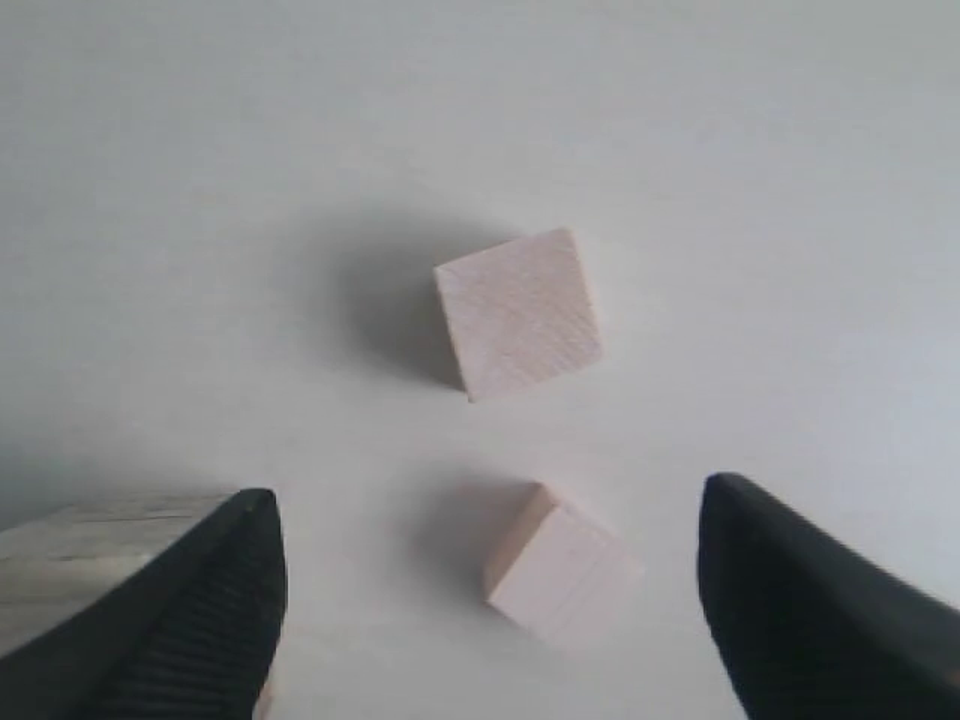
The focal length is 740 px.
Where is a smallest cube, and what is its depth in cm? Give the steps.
Location: (558, 576)
Opposite edges: (505, 537), (617, 616)
Size in pixels = √((617 − 505)² + (616 − 537)²) = 137 px
Real size ≈ 4.9 cm
Distance from the camera = focal length × real size ÷ size in pixels = 740 × 4.9 ÷ 137 = 26.5 cm
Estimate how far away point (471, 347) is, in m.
0.243
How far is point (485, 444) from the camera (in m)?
0.294
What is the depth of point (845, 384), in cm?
30.2
